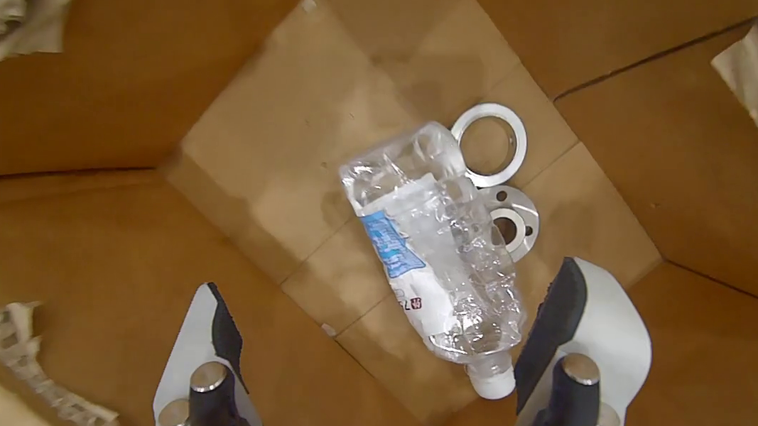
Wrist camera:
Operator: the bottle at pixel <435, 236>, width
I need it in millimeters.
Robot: 73 mm
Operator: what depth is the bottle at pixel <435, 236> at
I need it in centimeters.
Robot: 20.1 cm
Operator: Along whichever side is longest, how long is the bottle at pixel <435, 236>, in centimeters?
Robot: 18.3 cm
